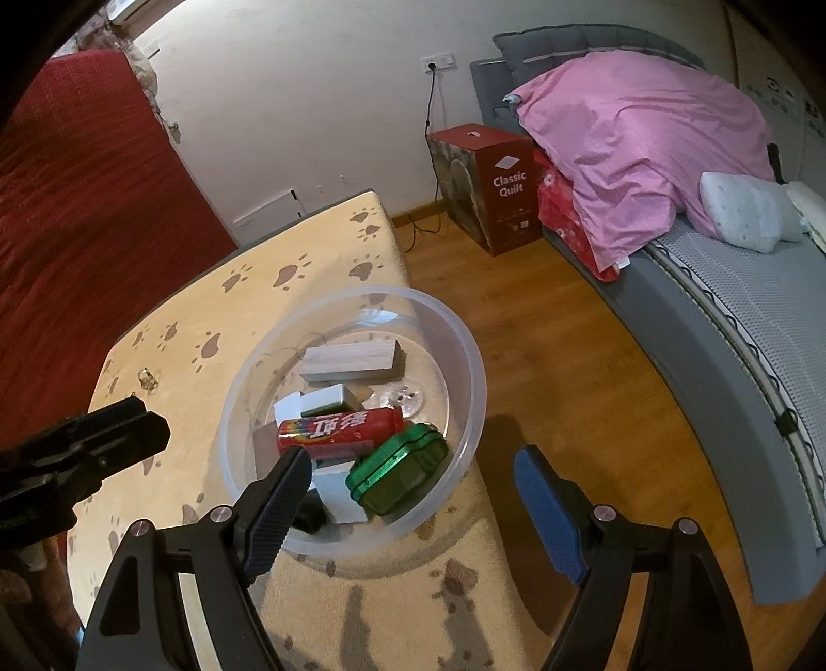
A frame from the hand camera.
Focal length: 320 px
1. Tell me the distance between the green case at (377, 483) and the pink quilt at (623, 143).
a. 212.9 cm
b. 103.6 cm
b
2. What distance separates the wooden block at (368, 360) from the red box at (486, 169)?
a. 113.7 cm
b. 242.3 cm
a
3. What's the physical length of the green case?
a. 4.1 cm
b. 10.6 cm
c. 6.6 cm
c
